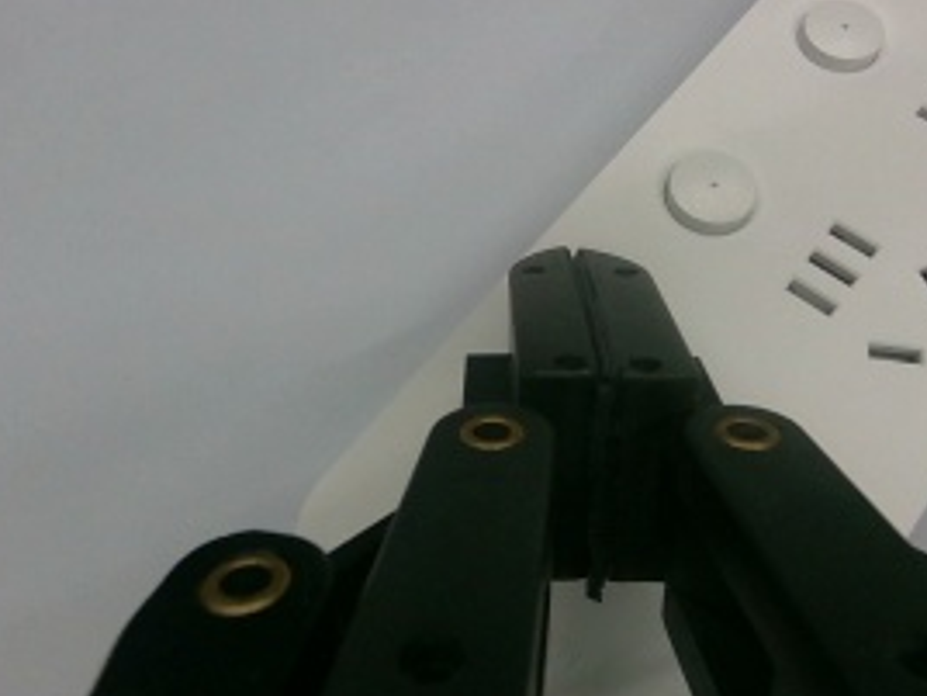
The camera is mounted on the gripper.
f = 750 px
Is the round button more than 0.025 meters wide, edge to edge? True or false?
False.

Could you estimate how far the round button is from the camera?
0.125 meters.

